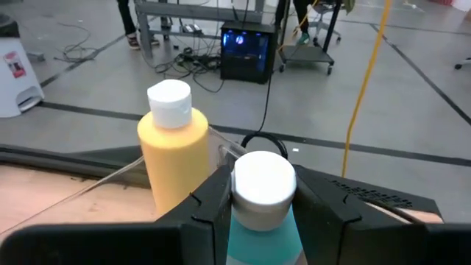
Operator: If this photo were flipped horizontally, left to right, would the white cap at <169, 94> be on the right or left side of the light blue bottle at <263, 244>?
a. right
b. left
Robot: a
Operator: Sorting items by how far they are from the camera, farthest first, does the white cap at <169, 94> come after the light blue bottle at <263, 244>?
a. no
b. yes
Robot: a
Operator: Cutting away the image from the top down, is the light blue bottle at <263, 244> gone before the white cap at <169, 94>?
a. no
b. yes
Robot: a
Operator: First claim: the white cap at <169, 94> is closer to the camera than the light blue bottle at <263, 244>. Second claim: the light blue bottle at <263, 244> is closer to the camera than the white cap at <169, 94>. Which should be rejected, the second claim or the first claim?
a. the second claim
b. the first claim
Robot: b
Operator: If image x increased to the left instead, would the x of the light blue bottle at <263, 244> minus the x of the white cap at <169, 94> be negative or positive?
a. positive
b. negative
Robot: b
